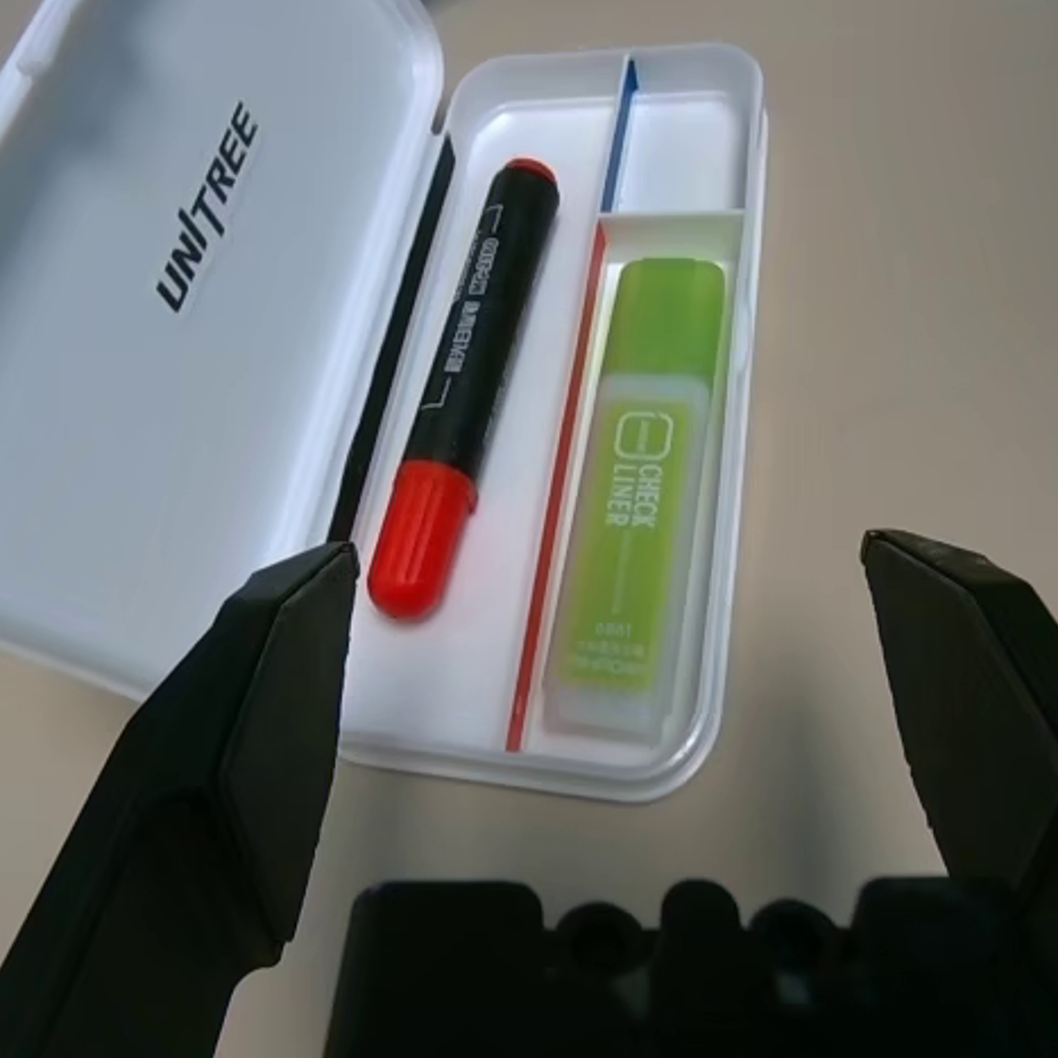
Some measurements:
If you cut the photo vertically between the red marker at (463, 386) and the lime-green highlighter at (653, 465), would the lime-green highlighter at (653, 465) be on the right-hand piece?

yes

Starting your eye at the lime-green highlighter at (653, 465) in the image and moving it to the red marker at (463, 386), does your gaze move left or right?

left

